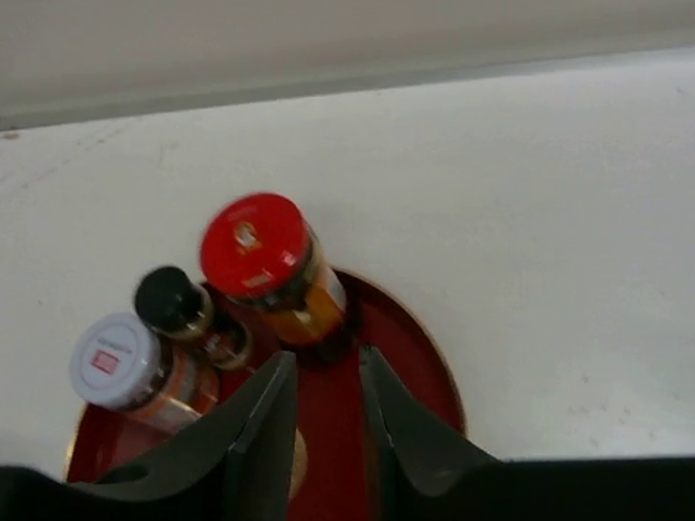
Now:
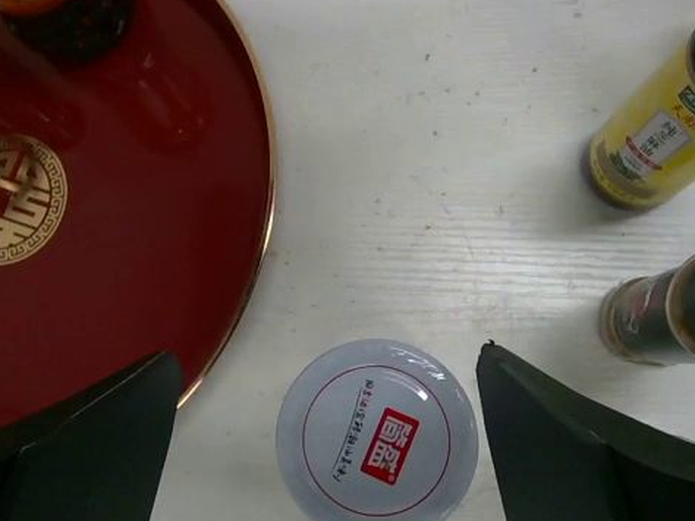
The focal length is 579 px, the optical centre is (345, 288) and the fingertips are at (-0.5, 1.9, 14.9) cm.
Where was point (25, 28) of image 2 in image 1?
[300, 353]
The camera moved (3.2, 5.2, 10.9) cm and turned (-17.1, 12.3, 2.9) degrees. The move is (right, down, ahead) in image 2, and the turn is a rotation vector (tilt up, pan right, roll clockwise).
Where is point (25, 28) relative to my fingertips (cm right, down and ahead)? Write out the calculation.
In image 1: (300, 353)
Lens distortion: small
Without the rotation = (300, 353) rotated by (17.1, -12.3, -2.9) degrees = (168, 183)
Disparity in y = 183 - 28 = 155 px
Pixels from centre = 183 - 288 = -105 px
Depth = (focal length * move down - pixels from centre * move ahead) / disparity = (579 * 5.2 - (-105) * 10.9) / 155 = (3010.8 - (-1144.5)) / 155 = 4155.3 / 155 = 26.8 cm
Right of the camera ~ -15.0 cm
Down from the camera ~ -12.2 cm
From the fingertips = (right, down, depth) - fingertips = (-15.0, -12.2, 26.8) - (-0.5, 1.9, 14.9) = (-14.5, -14.1, 11.9) cm
Between the fingers? no
